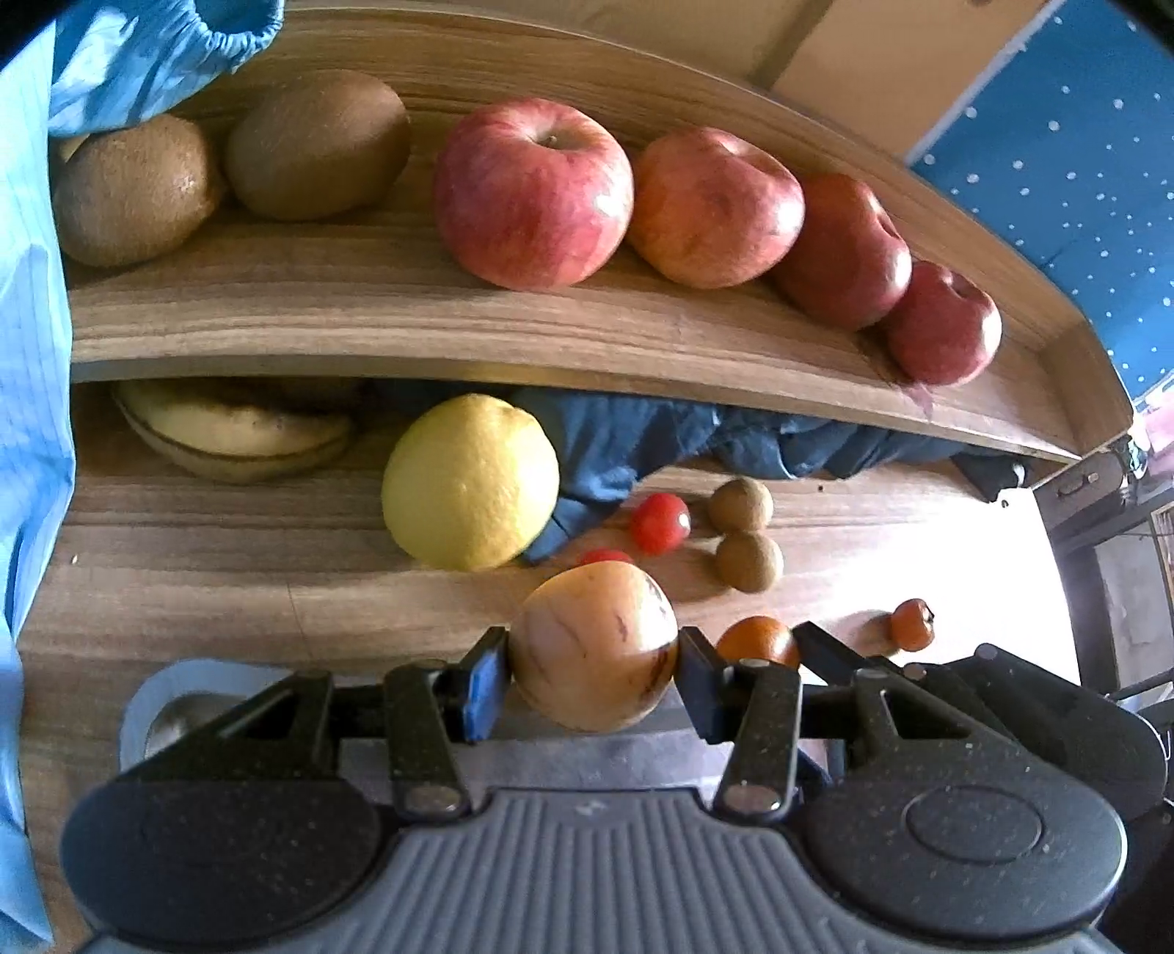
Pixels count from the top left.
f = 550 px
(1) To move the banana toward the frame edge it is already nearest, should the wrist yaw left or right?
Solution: right
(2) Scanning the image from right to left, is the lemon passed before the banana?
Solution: yes
